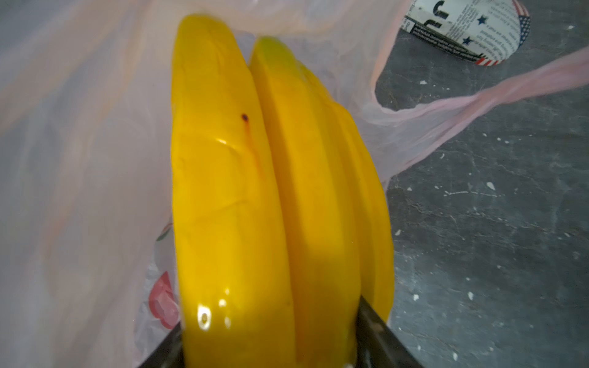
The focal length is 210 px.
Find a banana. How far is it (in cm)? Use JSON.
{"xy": [234, 276], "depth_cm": 5.2}
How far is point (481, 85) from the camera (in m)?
0.222
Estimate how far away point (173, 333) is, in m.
0.061
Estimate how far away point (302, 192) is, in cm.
6.9
